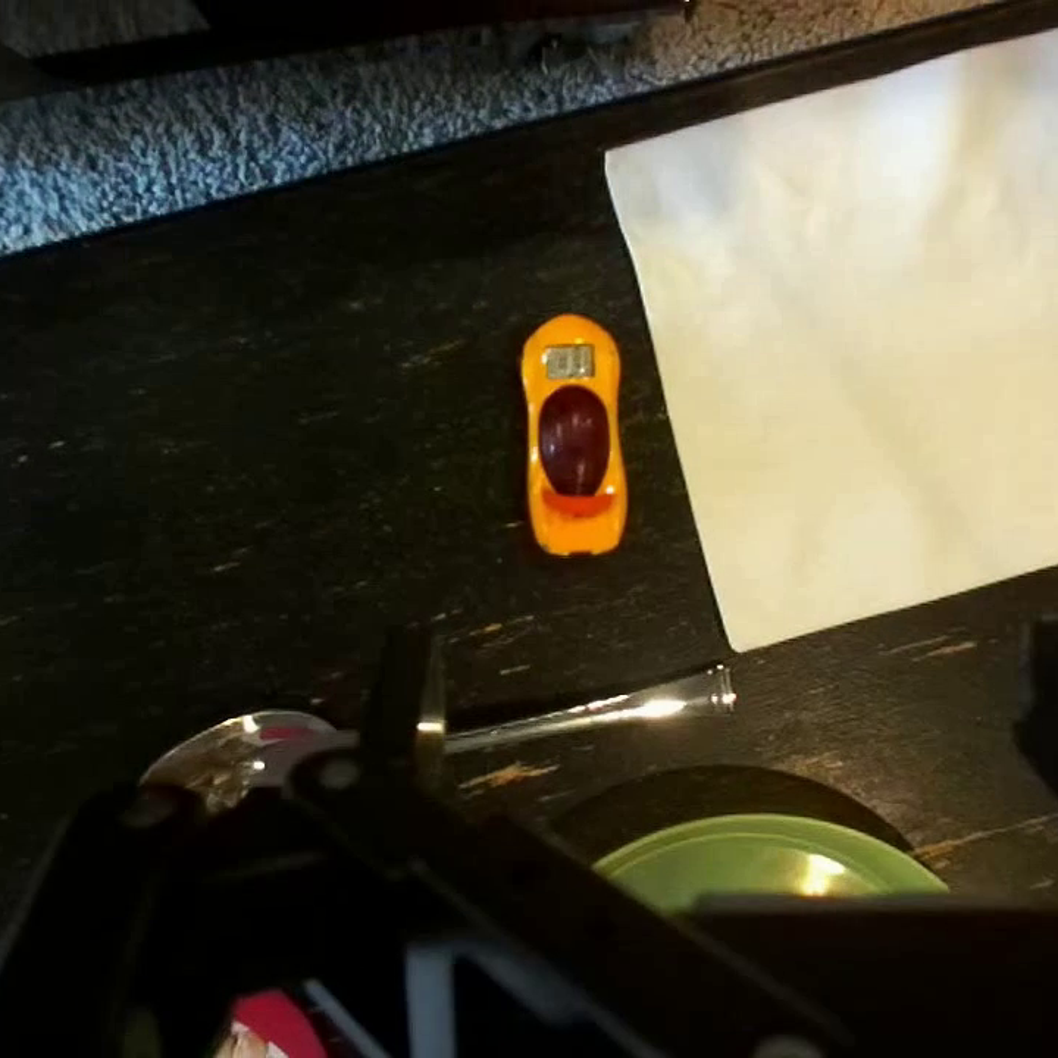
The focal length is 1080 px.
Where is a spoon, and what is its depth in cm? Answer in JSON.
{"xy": [600, 714], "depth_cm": 35.8}
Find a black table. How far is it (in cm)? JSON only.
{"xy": [97, 515], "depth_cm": 34.6}
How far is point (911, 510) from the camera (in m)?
0.352
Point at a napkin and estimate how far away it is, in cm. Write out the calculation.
Pixel: (922, 337)
Edge pixels: (860, 81), (991, 582)
Size in the image = √((991 - 860)² + (582 - 81)²) = 518 px
Actual size ≈ 16.5 cm
Depth = focal length · actual size / size in the image = 1080 · 16.5 / 518 = 34.4 cm
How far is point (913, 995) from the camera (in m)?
0.086
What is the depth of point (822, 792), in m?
0.365
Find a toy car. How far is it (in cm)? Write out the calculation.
Pixel: (572, 522)
Edge pixels: (567, 314), (580, 554)
Size in the image = √((580 - 567)² + (554 - 314)²) = 240 px
Actual size ≈ 7.4 cm
Depth = focal length · actual size / size in the image = 1080 · 7.4 / 240 = 33.3 cm
